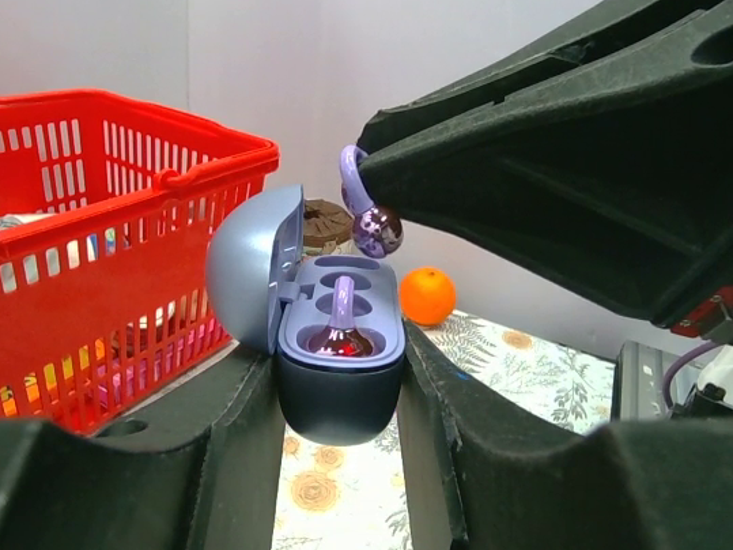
In this photo, does pixel [405, 15] lie less than 1000 mm from the point the shot was taken from? Reply YES or NO. YES
Pixel [680, 351] is how far from the camera, in millimeters? Digits only. 724
What's the camera's distance to pixel [469, 138], in millimeters? Digits only. 118
So how far is pixel [346, 10] from pixel [680, 351], in millimeters? Digits only. 641
Estimate, in the real 3D scene, the distance from pixel [312, 89] to pixel [461, 300]. Report lengths in millimeters. Digits only. 383
